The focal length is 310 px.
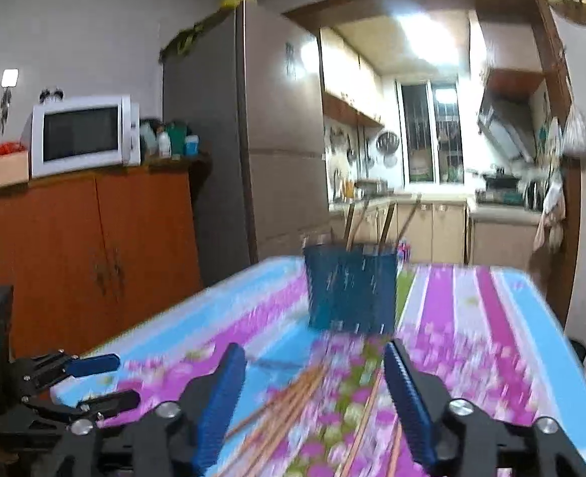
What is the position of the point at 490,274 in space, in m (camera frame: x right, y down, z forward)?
(0.496, 0.079, 0.662)

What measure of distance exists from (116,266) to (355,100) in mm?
2400

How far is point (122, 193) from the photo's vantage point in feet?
3.066

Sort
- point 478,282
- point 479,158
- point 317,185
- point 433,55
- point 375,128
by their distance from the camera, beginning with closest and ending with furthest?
point 478,282
point 317,185
point 433,55
point 479,158
point 375,128

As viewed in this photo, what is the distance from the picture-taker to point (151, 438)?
61 millimetres

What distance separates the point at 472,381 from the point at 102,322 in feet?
3.363

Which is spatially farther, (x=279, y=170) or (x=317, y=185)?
(x=317, y=185)

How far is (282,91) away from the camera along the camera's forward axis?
4.047ft

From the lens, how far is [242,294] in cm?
70.5

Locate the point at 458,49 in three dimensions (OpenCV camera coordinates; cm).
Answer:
(156.7, -193.4, 231.7)

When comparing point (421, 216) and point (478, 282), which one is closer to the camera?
point (478, 282)

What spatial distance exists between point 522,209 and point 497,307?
165.4cm

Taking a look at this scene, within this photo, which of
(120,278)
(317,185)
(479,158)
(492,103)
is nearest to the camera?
(120,278)

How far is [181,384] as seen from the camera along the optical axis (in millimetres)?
364

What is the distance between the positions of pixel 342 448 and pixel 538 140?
233.6cm

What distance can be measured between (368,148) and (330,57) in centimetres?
164.0

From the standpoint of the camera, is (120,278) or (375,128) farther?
(375,128)

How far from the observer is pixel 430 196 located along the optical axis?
306.9cm

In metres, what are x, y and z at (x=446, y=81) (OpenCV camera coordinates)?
(1.809, -1.973, 3.091)

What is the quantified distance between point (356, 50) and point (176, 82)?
6.867ft

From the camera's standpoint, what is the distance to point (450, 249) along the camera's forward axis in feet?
9.749

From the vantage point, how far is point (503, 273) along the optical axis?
658 mm

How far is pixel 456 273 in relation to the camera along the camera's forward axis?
2.295 ft
